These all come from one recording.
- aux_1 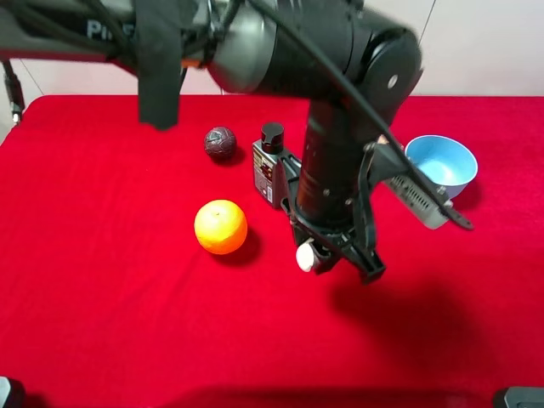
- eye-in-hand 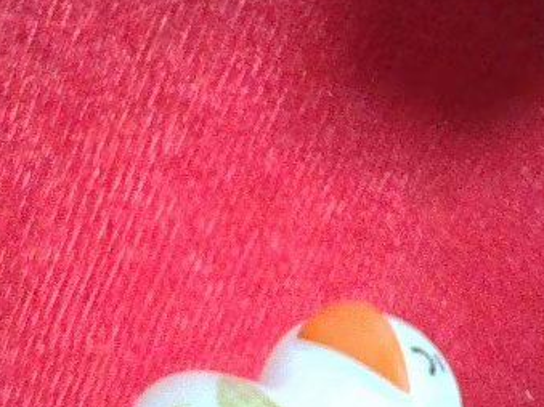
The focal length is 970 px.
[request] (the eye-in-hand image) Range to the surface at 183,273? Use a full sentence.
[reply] The distance between the lens and the surface at 183,273 is 20.9 cm.
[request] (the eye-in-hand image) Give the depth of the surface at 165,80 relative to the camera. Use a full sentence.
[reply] The range from the camera to the surface at 165,80 is 19.1 cm.
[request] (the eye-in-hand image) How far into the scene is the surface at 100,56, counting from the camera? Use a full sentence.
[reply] From where the picture was taken, the surface at 100,56 is about 18.8 cm away.
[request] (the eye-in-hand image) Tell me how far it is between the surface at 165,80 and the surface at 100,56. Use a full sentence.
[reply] Measured in 3D, the distance from the surface at 165,80 to the surface at 100,56 is 1.3 cm.
